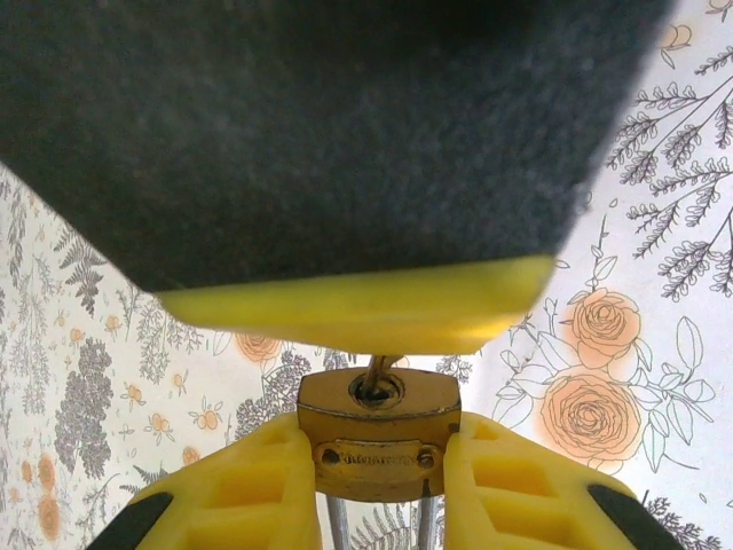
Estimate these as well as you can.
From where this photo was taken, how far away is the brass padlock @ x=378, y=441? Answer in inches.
It's 3.1 in away.

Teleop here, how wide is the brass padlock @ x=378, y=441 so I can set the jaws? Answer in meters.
Just about 0.026 m.

